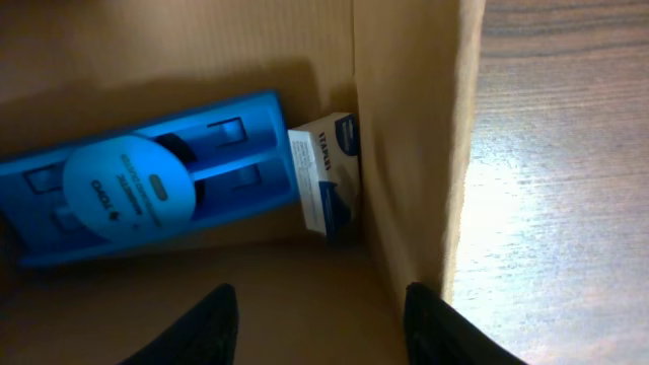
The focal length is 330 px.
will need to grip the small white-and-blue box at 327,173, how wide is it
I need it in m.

~0.031 m

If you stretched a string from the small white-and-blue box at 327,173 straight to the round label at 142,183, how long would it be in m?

~0.080 m

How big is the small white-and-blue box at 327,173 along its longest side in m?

~0.055 m

